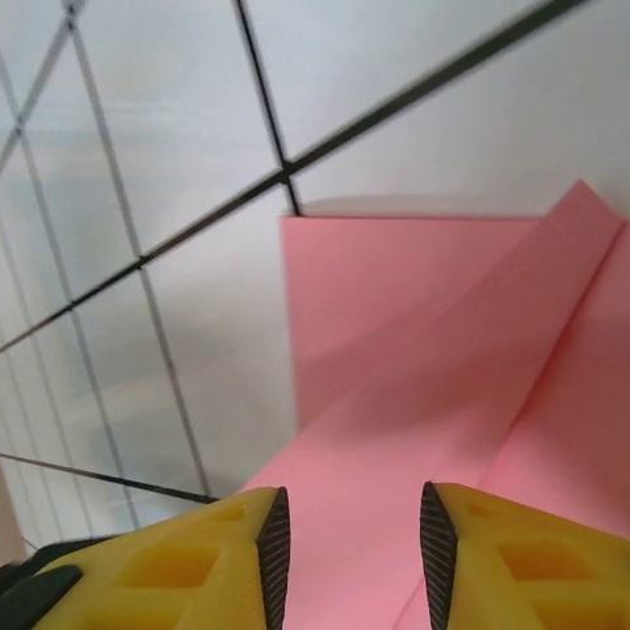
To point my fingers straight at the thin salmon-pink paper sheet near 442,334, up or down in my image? up
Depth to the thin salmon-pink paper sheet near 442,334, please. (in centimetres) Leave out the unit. 11.0
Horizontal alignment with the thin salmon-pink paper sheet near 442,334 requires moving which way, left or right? right
